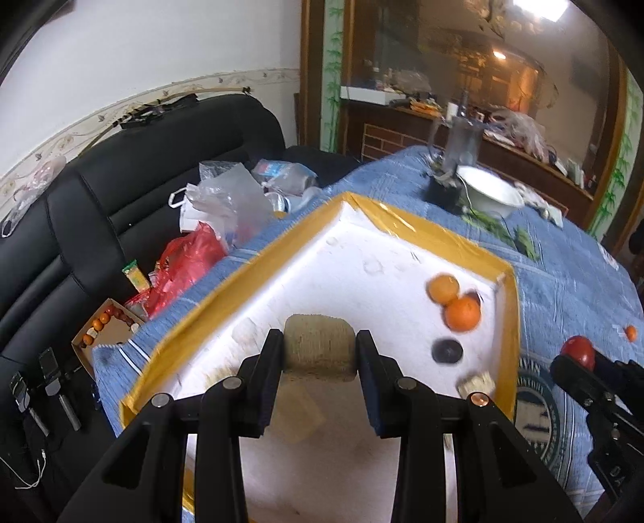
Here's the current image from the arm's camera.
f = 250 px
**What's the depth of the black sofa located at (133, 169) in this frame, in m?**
Roughly 0.579 m.

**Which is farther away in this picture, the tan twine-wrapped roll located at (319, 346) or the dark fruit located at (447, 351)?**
The dark fruit is further.

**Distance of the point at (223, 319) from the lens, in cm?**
That's 18.4 cm.

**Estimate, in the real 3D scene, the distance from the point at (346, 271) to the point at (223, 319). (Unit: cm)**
It comes to 12.9 cm.

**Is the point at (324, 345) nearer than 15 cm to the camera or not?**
Yes.

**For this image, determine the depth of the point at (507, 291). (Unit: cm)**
Looks like 21.4 cm.

